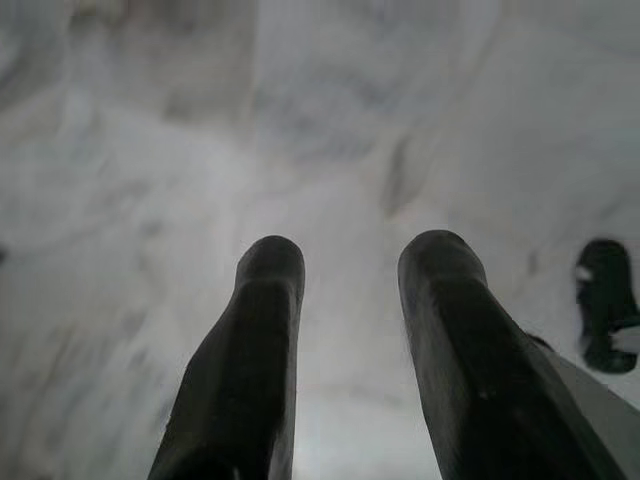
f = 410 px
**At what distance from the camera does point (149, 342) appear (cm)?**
66.0

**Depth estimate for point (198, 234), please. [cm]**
62.2

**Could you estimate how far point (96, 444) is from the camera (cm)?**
74.6

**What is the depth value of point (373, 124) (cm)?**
58.4

